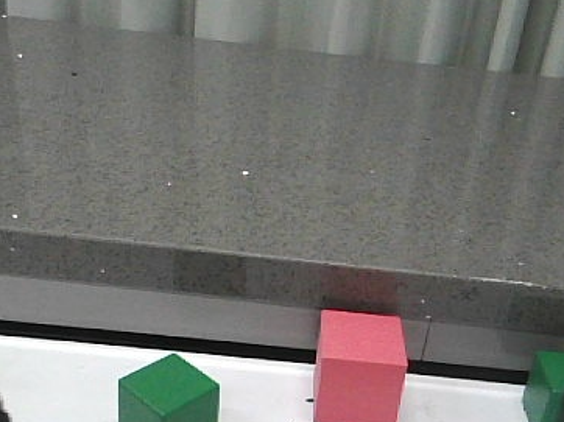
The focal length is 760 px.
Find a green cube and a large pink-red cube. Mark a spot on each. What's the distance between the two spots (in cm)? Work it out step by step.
Green cube: at (169, 400), depth ~ 48.0 cm
Large pink-red cube: at (360, 372), depth ~ 52.2 cm
Difference in the image plane ~ 12.4 cm
Depth difference = 52.2 - 48.0 = 4.2 cm
Total distance = sqrt(difference in the image plane**2 + depth difference**2) = sqrt(12.4**2 + 4.2**2) = 13.1 cm
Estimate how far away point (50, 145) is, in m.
0.706
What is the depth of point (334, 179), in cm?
70.2
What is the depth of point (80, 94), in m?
0.842
